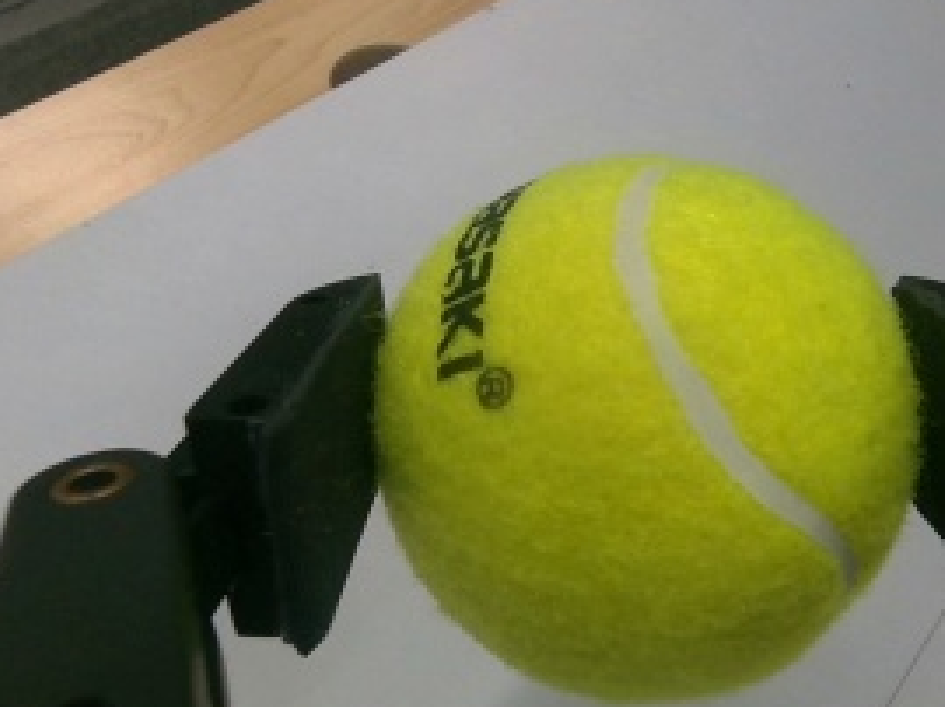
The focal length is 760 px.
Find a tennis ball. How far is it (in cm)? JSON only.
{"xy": [645, 386], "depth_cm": 6.4}
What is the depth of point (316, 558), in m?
0.080
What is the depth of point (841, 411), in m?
0.069
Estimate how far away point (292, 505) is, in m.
0.074
